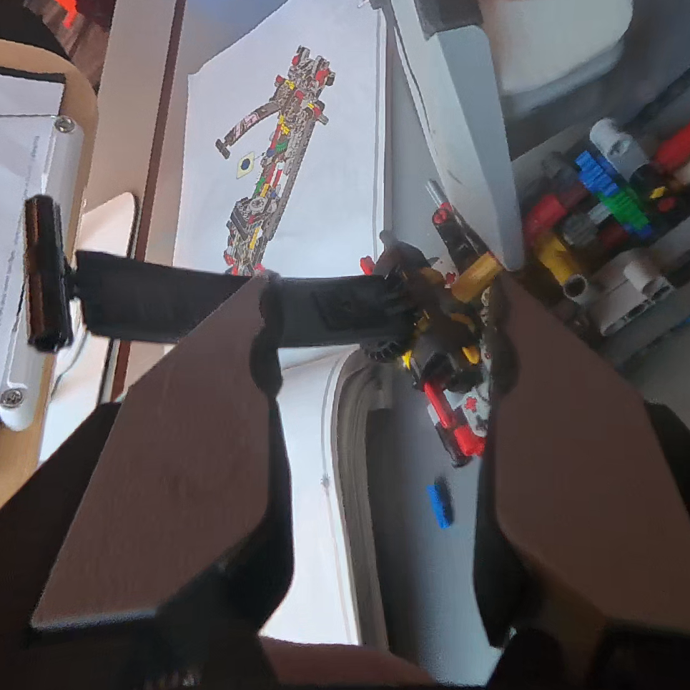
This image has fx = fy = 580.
between point [111, 428] and the long black beam at [161, 301] which is further from camera
Use a full sentence.
Between point [111, 428] and the long black beam at [161, 301], the one lying at greater depth is the long black beam at [161, 301].
Which of the two, point [46, 118] or point [141, 53], is further from the camera? Use a full sentence.
Of the two, point [46, 118] and point [141, 53], the farther is point [141, 53].
From this vantage point, how far off is point [180, 548]? Give it in centimetres. Roughly is fine. Use a full sentence.
From where the picture was taken, point [180, 548] is about 7 cm away.
Judge whether point [401, 442] lies more than 50 cm away from the camera.
No.
depth from camera for point [330, 655]
Give it in centimetres. Roughly is fine. Tell me briefly.
Measured from the camera, point [330, 655] is 12 cm away.
How far away from the viewer does point [464, 365] sit? Give it in centimetres. Roughly is fine. Tell me briefly.
The scene depth at point [464, 365] is 16 cm.
